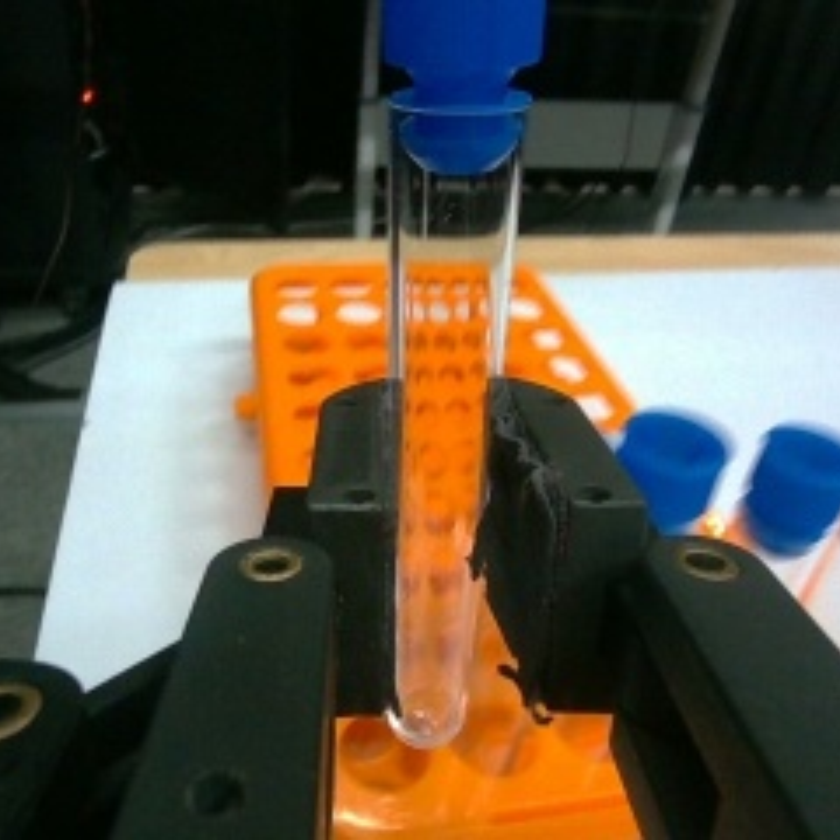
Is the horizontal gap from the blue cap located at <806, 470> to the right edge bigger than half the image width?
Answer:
no
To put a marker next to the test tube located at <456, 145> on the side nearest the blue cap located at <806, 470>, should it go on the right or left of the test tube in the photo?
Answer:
right
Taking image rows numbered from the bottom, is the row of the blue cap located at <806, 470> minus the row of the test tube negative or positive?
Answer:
negative
